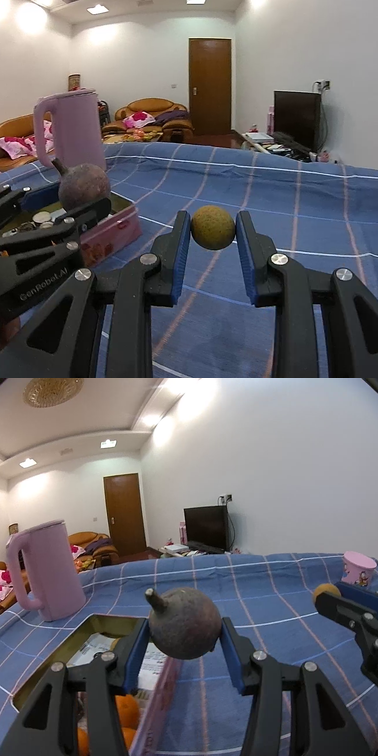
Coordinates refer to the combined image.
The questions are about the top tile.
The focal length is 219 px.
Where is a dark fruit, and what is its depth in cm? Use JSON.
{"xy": [84, 186], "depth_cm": 15.1}
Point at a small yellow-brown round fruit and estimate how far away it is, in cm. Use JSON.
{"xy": [213, 227], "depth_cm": 11.2}
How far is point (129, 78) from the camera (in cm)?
396.0
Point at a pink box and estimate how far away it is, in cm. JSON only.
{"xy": [112, 232], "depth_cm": 23.7}
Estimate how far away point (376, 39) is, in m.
0.845
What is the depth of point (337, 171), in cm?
35.3
